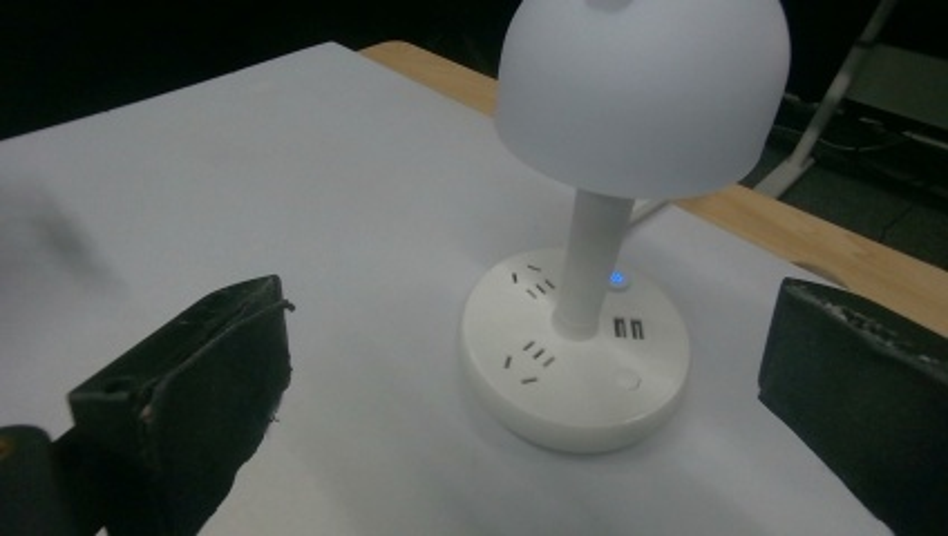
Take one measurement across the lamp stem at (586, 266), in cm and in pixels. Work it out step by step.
Real size ~ 1.9 cm
Edges: (567, 263), (611, 271)
Size in pixels = sqrt((611 - 567)**2 + (271 - 263)**2) = 45 px
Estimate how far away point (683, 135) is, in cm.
12.9
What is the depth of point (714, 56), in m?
0.122
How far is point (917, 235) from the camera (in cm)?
140.5
